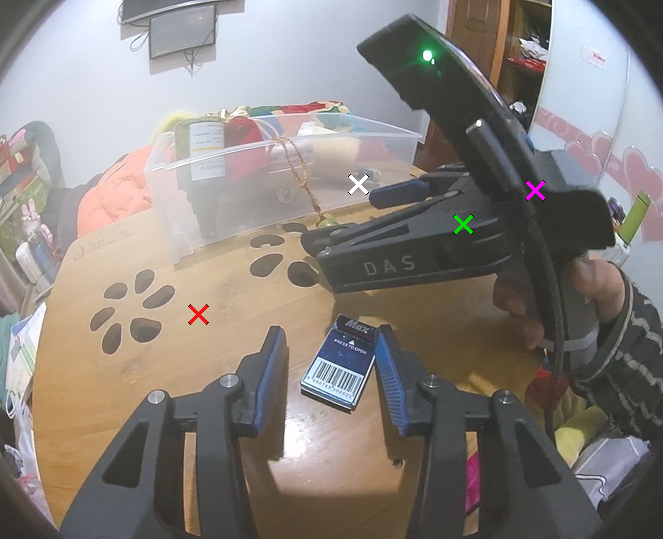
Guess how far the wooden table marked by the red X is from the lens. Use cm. 13.9
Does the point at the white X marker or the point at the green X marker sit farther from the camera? point at the white X marker
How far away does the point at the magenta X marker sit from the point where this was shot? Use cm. 6.1
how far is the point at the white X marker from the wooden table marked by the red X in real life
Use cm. 17.7
